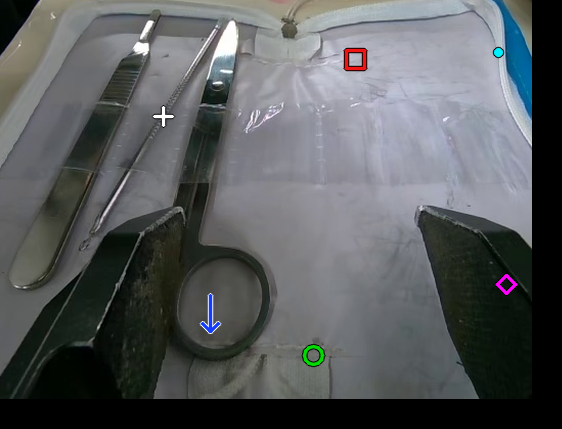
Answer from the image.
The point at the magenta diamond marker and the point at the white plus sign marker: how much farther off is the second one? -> Approx. 2 inches
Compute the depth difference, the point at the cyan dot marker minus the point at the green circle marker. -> Approx. 2 inches
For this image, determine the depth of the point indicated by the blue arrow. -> Approx. 3 inches
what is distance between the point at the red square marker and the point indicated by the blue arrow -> Approx. 4 inches
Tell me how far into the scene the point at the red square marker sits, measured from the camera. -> Approx. 5 inches
